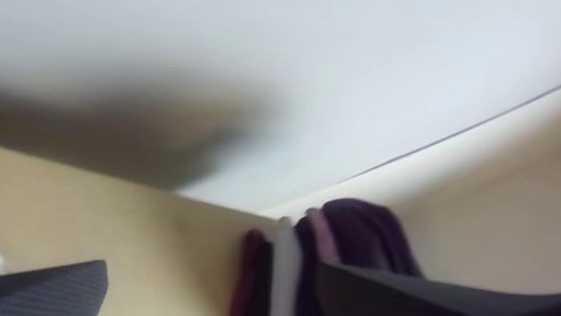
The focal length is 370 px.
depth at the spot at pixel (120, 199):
347 mm.
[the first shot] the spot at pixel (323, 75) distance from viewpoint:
510 mm.
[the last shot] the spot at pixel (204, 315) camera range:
391 mm.
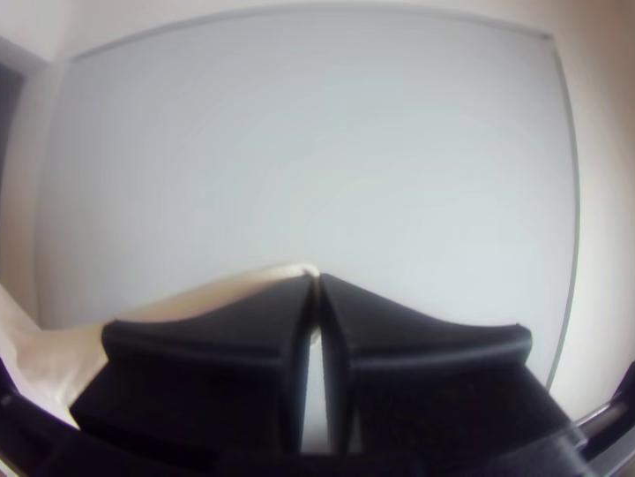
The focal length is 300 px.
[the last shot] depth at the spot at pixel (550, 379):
611 mm.
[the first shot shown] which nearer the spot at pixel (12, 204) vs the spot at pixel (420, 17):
The spot at pixel (12, 204).
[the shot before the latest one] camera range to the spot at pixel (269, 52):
434 mm.
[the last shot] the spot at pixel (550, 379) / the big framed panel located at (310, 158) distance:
920 mm.
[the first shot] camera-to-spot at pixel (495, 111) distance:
803 mm.
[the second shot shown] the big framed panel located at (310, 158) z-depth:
671 mm.
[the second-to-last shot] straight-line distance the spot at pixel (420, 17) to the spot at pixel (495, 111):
516 mm.
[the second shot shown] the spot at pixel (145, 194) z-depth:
729 mm.
